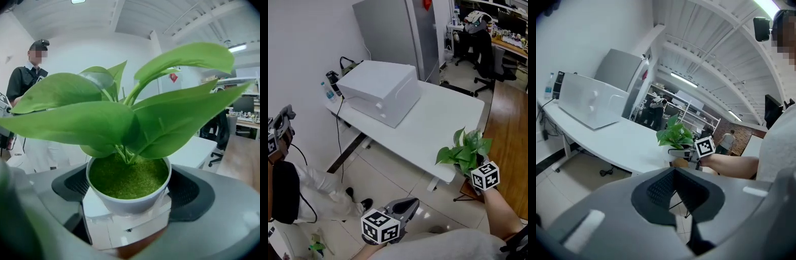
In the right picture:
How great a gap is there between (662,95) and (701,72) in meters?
2.168

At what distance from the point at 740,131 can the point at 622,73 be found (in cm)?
553.2

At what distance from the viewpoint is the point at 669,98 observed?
3.776 meters

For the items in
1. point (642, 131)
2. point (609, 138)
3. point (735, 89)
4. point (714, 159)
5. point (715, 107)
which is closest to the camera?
point (714, 159)

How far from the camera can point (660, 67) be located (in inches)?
118.55

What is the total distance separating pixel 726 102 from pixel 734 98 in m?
0.832

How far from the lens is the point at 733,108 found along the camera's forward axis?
10.879 ft

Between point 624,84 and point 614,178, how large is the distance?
116.9 cm

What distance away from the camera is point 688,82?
2683mm

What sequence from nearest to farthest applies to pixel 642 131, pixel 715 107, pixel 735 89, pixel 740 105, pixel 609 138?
pixel 609 138, pixel 642 131, pixel 735 89, pixel 740 105, pixel 715 107

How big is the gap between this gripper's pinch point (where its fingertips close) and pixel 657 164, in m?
0.285

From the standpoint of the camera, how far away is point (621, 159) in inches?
11.26

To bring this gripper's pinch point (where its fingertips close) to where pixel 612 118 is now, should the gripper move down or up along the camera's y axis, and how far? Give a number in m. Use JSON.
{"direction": "up", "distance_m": 0.132}

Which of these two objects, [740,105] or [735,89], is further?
[740,105]

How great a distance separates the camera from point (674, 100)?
3813 millimetres

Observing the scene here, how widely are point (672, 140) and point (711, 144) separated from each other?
0.509ft

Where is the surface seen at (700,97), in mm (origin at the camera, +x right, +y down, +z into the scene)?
(1864, -1797, 3729)

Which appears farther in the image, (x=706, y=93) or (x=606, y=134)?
(x=706, y=93)

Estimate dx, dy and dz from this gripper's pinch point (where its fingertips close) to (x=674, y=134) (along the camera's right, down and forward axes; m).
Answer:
(0.013, -0.033, 0.200)

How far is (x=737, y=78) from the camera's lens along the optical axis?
4.785 ft

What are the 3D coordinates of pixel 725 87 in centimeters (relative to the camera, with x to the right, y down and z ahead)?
(225.8, -169.0, 224.6)

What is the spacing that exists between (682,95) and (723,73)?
2727mm

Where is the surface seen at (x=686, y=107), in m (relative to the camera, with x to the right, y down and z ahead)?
(1.003, -1.120, 3.518)

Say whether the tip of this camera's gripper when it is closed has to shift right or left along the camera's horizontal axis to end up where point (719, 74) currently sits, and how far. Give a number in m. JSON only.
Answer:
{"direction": "right", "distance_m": 1.613}

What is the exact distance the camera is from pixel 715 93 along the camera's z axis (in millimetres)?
3162

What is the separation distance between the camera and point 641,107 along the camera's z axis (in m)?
2.898

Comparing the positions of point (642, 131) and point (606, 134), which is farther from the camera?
point (642, 131)
